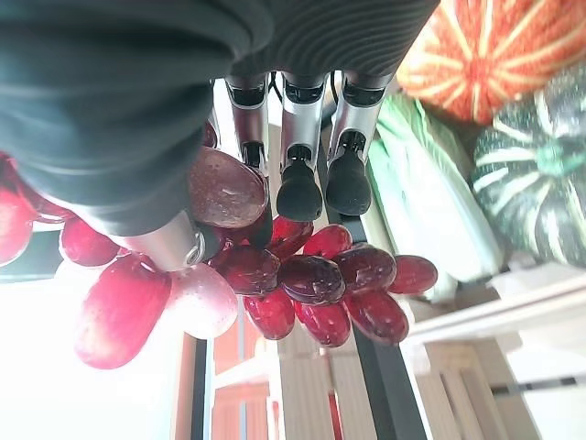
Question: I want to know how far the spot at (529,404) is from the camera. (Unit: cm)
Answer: 36 cm

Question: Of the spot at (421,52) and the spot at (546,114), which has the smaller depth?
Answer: the spot at (546,114)

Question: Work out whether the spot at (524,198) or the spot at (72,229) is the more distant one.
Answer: the spot at (524,198)

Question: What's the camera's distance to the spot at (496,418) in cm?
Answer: 38 cm

